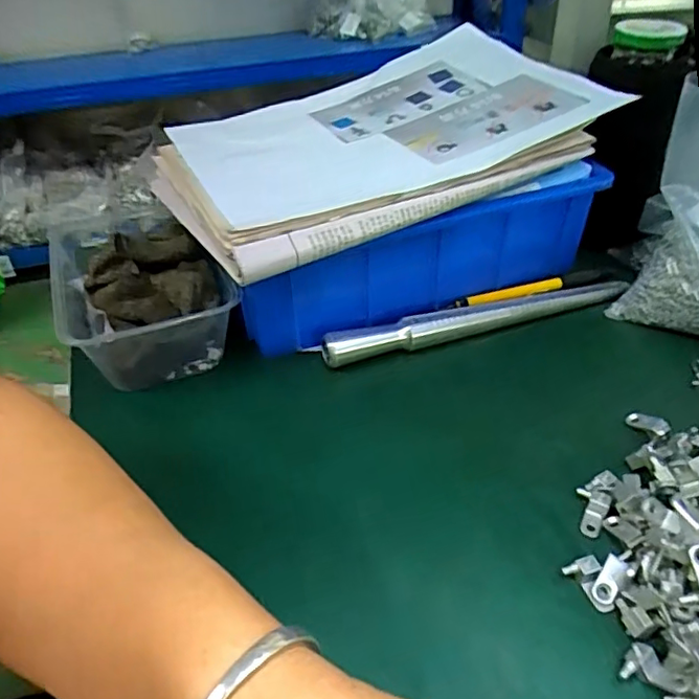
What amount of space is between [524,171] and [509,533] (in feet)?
0.783

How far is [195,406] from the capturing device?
0.398 metres

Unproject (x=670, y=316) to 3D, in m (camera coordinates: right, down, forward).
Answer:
(0.223, -0.023, 0.408)

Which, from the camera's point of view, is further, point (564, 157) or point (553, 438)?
point (564, 157)

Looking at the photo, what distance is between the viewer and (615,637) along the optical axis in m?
0.262

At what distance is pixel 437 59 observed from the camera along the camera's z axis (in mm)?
508

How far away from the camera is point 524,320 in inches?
16.95

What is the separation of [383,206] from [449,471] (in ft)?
0.530

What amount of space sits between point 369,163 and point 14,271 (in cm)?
193.0

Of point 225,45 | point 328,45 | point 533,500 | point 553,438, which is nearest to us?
point 533,500

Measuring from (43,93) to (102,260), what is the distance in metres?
2.027

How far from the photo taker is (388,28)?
1720mm

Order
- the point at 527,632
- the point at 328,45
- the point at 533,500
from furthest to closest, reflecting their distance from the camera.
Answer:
1. the point at 328,45
2. the point at 533,500
3. the point at 527,632

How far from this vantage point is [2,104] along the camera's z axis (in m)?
2.121

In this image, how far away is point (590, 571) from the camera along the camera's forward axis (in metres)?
0.276

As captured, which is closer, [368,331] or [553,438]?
[553,438]

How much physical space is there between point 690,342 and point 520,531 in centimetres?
21.3

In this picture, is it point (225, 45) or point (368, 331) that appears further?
point (225, 45)

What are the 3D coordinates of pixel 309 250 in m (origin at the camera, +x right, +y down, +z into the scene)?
(-0.023, -0.057, 0.338)

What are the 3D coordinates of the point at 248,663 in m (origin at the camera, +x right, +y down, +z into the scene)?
(-0.027, 0.084, 0.157)

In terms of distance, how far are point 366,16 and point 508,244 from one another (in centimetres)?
156.1

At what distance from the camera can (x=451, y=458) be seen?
328 mm

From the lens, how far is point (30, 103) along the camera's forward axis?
6.872 ft
